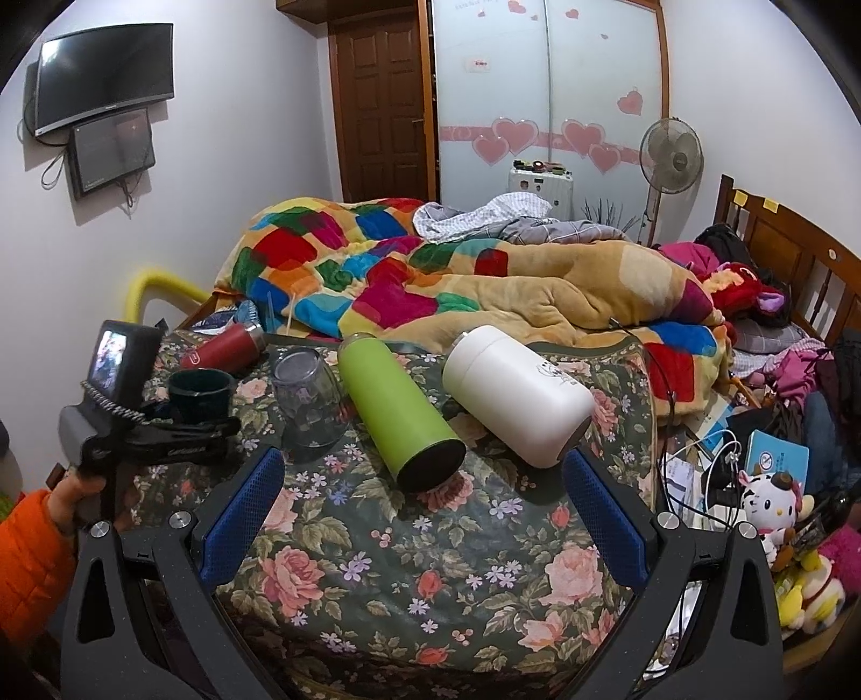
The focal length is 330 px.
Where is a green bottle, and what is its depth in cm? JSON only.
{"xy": [420, 448], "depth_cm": 24.1}
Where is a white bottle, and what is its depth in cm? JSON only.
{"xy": [524, 399], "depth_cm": 25.4}
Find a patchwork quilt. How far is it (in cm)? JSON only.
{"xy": [351, 268], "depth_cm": 85.2}
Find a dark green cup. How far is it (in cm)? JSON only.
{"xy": [198, 394], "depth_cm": 25.9}
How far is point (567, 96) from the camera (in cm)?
137.8
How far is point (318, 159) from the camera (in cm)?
232.3
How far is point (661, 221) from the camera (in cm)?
159.8
